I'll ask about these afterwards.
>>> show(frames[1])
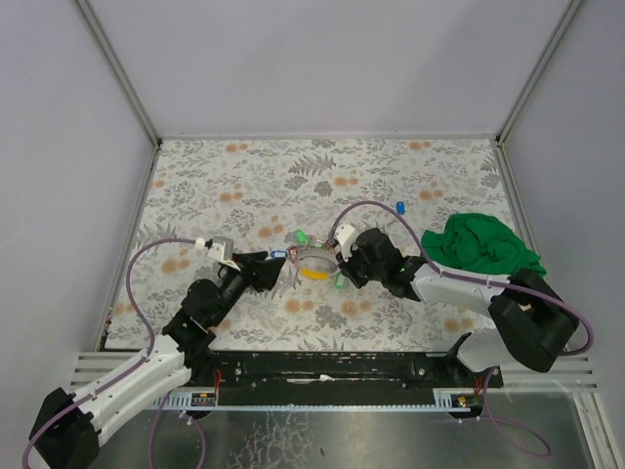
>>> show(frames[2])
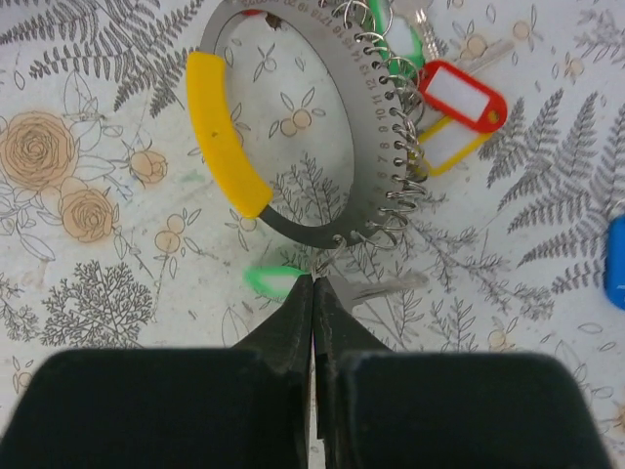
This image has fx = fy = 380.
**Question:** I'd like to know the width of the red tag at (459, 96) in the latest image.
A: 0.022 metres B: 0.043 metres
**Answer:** A

